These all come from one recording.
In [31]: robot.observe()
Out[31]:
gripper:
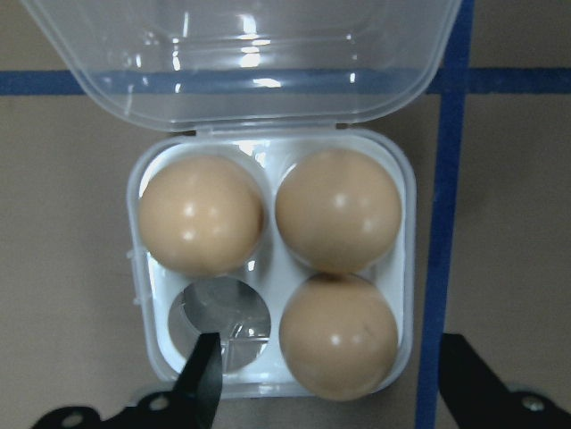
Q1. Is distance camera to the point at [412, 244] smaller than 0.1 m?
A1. no

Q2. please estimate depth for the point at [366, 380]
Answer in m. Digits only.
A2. 0.138

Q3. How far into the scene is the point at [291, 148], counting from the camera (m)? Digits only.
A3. 0.144

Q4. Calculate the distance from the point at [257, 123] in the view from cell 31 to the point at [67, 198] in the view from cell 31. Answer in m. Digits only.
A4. 0.098

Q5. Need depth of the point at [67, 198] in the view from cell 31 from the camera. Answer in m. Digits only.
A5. 0.183

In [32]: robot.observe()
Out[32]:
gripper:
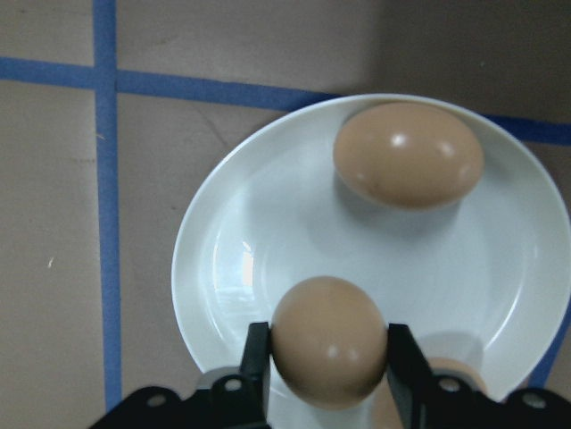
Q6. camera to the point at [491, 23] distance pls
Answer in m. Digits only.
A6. 0.171

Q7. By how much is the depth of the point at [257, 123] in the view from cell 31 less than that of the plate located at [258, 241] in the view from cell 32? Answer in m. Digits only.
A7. 0.056

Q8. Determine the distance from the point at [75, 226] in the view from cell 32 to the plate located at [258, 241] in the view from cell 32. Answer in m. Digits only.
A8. 0.093

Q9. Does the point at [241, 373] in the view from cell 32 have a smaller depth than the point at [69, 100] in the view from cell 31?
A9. yes

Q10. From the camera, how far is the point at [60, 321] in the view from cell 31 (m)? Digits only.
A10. 0.197

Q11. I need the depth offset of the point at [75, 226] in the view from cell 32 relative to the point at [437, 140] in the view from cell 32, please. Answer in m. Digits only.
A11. 0.053

